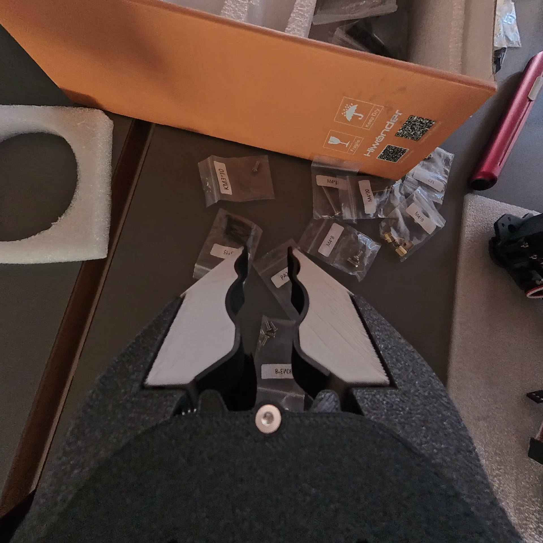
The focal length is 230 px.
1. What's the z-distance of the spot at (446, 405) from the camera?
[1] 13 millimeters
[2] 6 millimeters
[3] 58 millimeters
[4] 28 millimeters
3
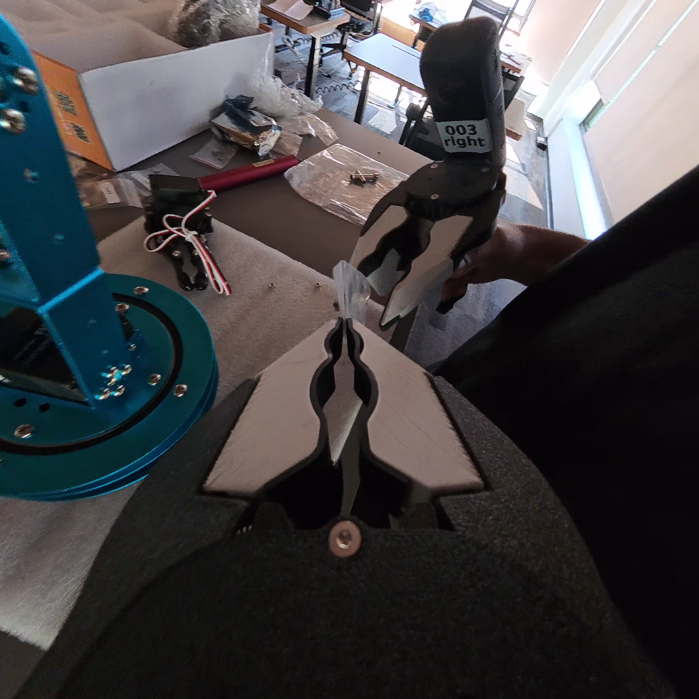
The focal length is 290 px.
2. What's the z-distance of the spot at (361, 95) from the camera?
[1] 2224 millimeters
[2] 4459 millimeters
1
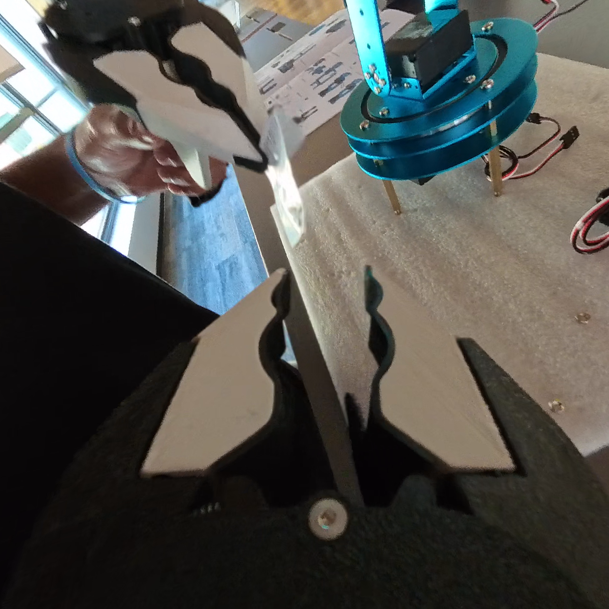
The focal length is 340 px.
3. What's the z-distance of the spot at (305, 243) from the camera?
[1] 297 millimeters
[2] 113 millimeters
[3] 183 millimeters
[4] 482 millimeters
1
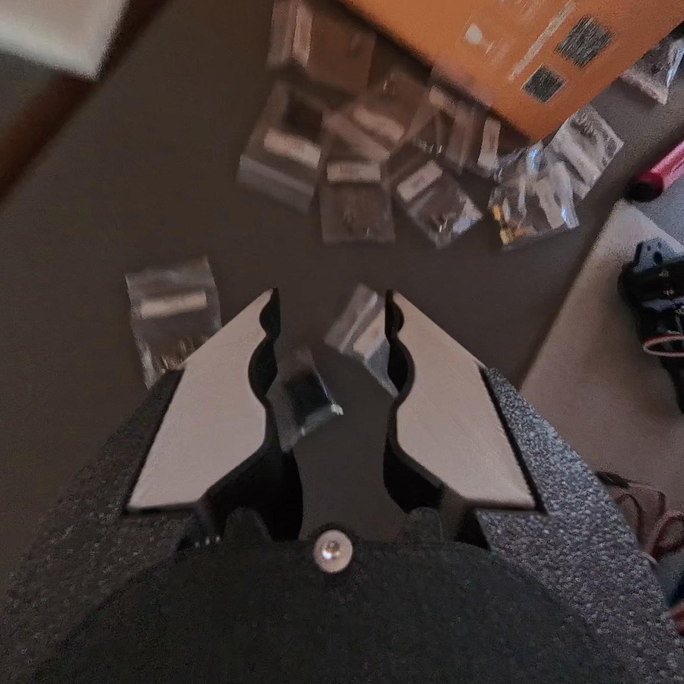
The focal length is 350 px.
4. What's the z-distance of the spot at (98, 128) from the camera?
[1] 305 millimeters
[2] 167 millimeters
2
